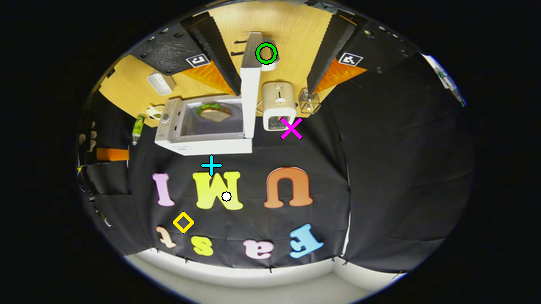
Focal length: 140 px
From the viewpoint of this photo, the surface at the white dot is 32 inches away.
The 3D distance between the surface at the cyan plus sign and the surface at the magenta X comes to 24 inches.
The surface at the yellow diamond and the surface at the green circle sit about 49 inches from each other.
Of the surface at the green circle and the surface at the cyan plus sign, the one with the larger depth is the surface at the cyan plus sign.
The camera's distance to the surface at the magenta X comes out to 34 inches.
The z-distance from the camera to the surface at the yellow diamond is 29 inches.
